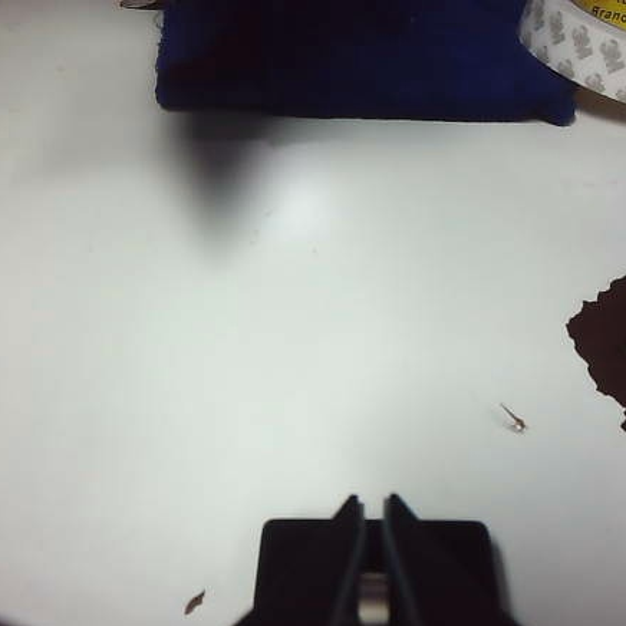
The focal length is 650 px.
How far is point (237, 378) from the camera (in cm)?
19.5
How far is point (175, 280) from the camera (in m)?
0.225
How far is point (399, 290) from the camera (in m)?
0.223
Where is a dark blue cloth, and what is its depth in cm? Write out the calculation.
Pixel: (310, 58)
Edge pixels: (160, 51), (537, 62)
Span in the image = sqrt((537 - 160)**2 + (62 - 51)**2) = 377 px
True span ~ 18.9 cm
Distance = focal length * true span / span in the image = 650 * 18.9 / 377 = 32.6 cm
